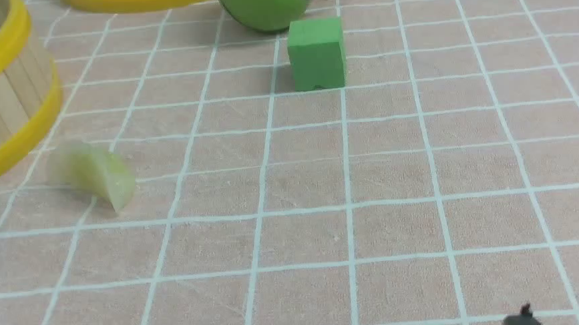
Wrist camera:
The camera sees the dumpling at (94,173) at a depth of 0.340 m.
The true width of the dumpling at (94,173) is 0.028 m.
